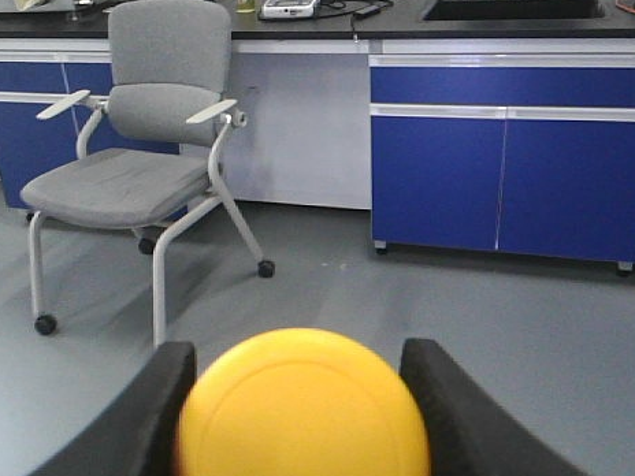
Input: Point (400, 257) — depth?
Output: 2.282 metres.
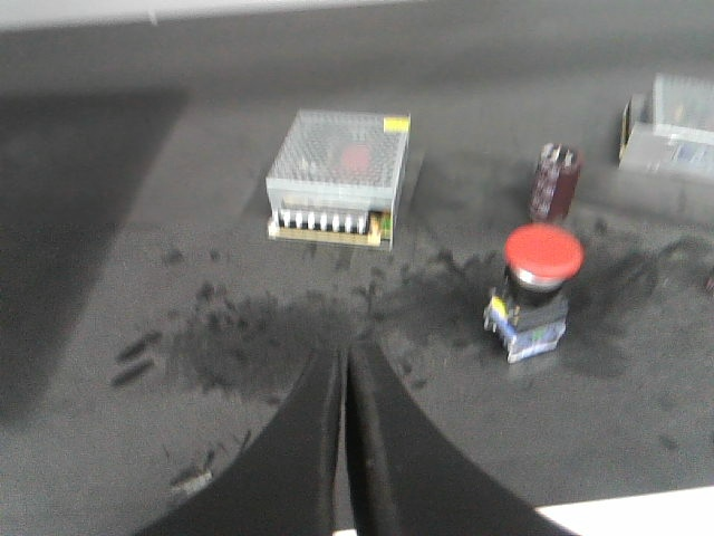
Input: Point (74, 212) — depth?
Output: 0.459 metres.
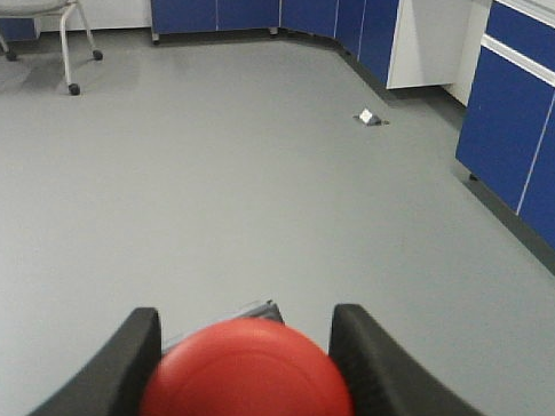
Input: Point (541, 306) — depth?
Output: 1.610 metres.
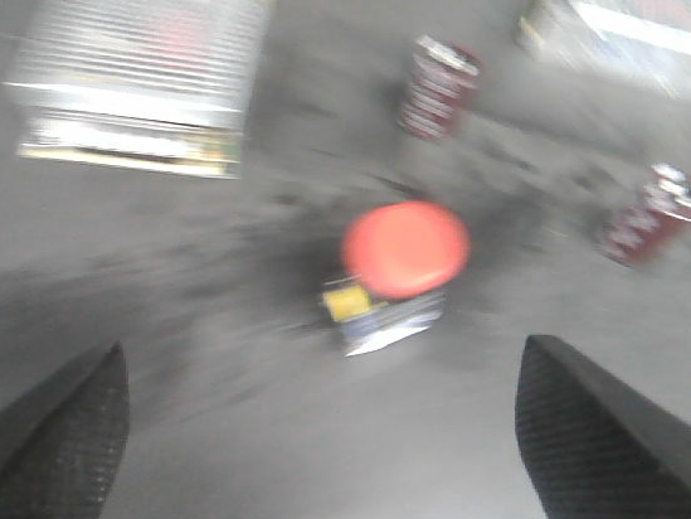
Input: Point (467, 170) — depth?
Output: 0.354 metres.
